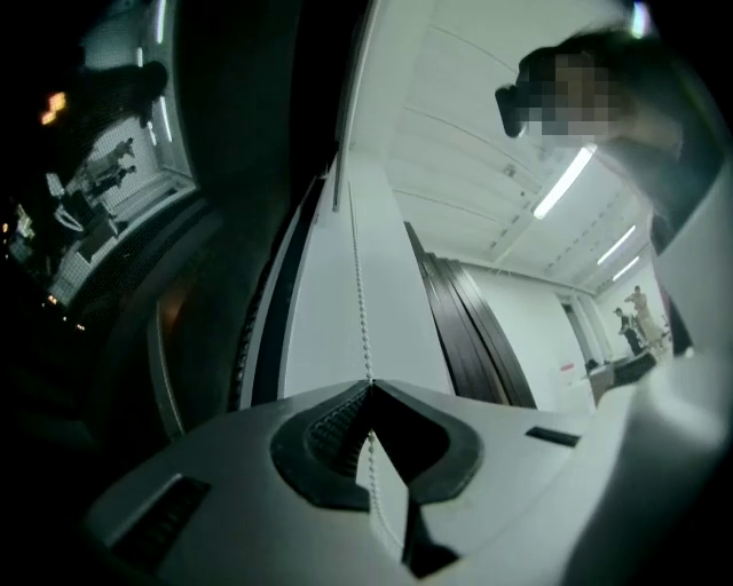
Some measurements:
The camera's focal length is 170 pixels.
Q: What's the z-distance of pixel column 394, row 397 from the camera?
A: 0.080 m
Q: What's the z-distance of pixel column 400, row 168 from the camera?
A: 1.348 m
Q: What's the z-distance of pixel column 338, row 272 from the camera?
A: 0.328 m
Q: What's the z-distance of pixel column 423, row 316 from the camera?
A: 0.314 m
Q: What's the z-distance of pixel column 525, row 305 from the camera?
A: 2.154 m
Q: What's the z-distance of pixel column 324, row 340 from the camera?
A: 0.249 m
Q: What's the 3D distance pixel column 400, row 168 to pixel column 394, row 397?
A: 1.764 m
